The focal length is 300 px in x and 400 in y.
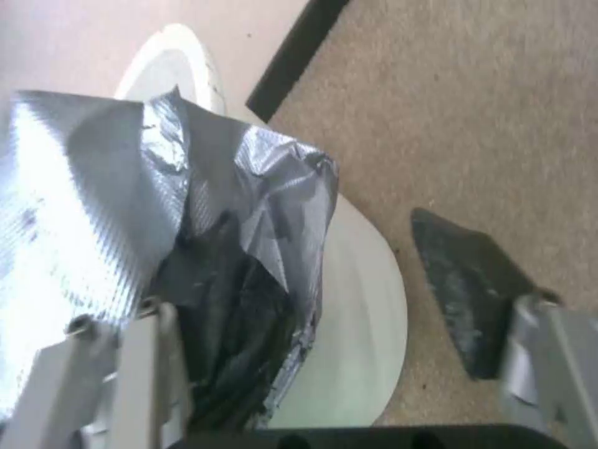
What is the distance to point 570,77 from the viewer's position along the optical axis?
28.5 cm

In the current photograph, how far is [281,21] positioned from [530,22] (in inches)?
12.99

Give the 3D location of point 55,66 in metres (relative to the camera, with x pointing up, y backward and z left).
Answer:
(0.157, -0.395, 0.323)

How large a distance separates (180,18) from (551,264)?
48.6cm

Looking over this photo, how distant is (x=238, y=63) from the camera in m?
0.490

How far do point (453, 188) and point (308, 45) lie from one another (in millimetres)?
302

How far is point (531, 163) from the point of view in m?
0.289

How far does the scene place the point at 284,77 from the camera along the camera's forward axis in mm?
514

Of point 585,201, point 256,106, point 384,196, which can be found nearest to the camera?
point 585,201

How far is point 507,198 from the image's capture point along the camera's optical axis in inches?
11.56

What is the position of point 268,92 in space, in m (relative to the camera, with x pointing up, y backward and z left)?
(0.170, -0.520, 0.054)

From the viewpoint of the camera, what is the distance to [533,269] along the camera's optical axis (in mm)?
269

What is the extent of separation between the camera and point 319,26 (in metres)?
0.491

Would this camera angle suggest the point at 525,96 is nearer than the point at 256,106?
Yes

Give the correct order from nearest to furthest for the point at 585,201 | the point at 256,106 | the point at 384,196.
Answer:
the point at 585,201 → the point at 384,196 → the point at 256,106

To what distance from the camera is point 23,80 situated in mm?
390

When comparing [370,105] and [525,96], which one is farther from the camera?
[370,105]

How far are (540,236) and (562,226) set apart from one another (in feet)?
0.057

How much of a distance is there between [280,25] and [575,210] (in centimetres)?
42.0

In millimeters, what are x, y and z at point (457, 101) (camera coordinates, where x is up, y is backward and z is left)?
(106, -345, -182)

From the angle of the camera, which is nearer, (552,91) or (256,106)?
(552,91)

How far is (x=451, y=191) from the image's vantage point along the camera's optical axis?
327 mm

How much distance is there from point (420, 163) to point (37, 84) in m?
0.503
